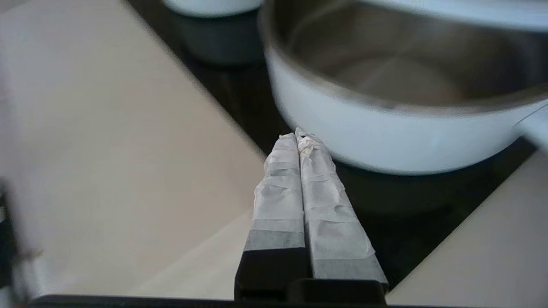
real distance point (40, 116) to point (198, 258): 15.3 inches
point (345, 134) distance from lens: 10.6 inches
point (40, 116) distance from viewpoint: 17.4 inches
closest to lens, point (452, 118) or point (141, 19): Point (452, 118)
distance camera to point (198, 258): 10.9 inches
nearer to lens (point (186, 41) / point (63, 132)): Point (63, 132)
